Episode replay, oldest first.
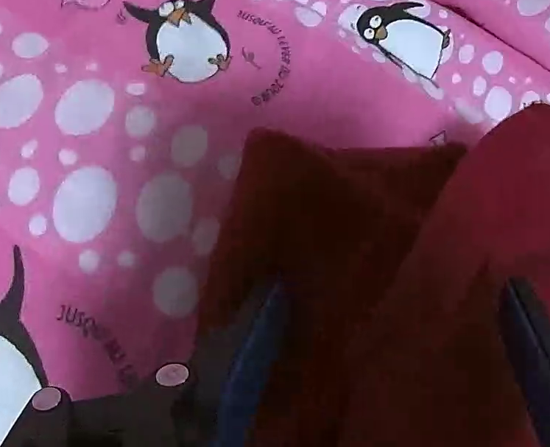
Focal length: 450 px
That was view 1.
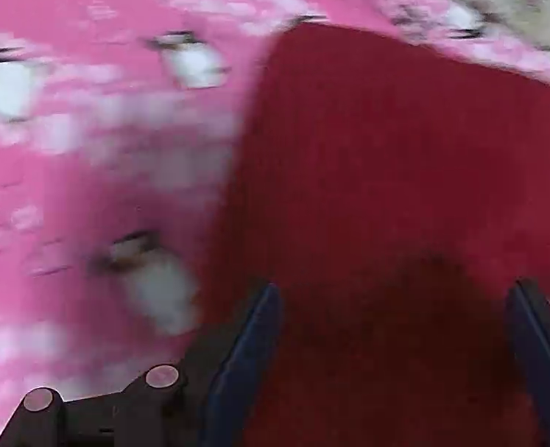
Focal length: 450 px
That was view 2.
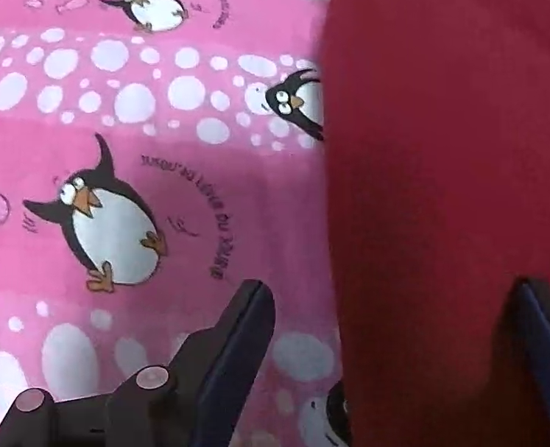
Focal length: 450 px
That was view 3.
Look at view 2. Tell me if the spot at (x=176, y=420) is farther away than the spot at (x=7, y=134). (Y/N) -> N
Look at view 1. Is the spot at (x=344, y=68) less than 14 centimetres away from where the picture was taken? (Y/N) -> N
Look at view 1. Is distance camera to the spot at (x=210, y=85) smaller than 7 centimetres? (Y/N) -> N
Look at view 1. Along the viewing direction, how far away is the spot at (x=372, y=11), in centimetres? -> Approximately 21.3 centimetres.
